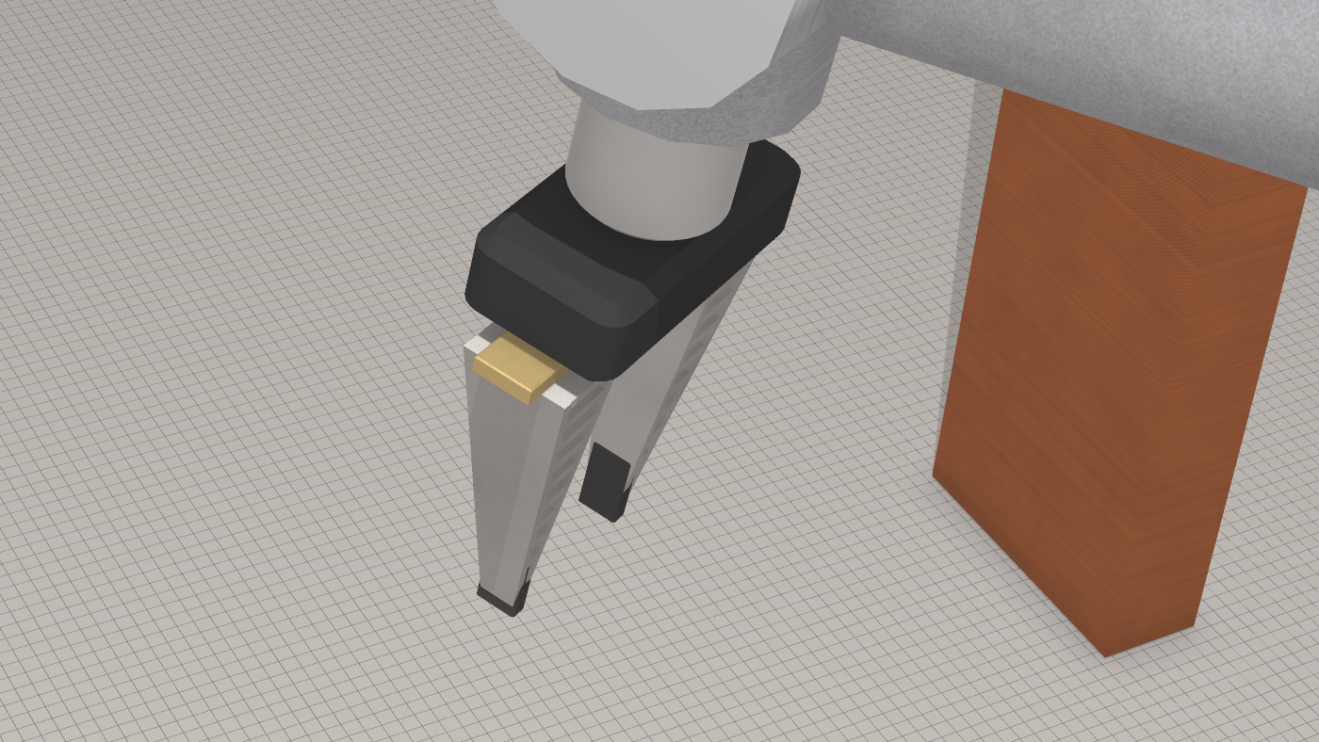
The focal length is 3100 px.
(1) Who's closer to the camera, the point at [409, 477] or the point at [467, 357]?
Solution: point at [467, 357]
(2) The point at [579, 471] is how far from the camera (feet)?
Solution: 8.7
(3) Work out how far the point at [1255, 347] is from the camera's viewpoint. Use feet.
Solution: 7.8
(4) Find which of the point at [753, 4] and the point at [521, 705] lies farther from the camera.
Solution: point at [521, 705]
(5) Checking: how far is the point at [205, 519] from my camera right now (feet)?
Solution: 8.4
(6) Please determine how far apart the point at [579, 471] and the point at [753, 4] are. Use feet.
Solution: 6.3
